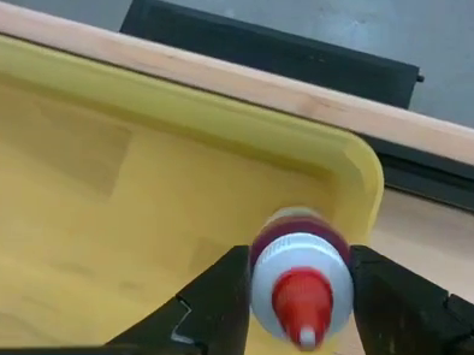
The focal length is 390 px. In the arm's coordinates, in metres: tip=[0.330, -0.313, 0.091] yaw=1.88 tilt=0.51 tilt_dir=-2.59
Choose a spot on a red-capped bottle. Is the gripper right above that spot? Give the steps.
Red-capped bottle: at (298, 278)
Going straight down, the gripper lands at: (306, 266)
Offset right in the image ≈ -0.001 m
Offset up in the image ≈ -0.003 m
Image right, in the arm's axes = (cos(yaw), sin(yaw)) = (cos(1.88), sin(1.88)) = (-0.304, 0.953)
Image up, in the arm's axes = (-sin(yaw), cos(yaw)) = (-0.953, -0.304)
Move = offset right × image right + offset up × image up = -0.001 × (-0.304, 0.953) + (-0.003) × (-0.953, -0.304) = (0.003, 0.000) m
Goal = tip + move = (0.330, -0.313) + (0.003, 0.000) = (0.333, -0.313) m
Length of the move = √(0.003² + 0.000²) = 0.003 m
Lined up (within 0.02 m)? 0.003 < 0.02, so yes
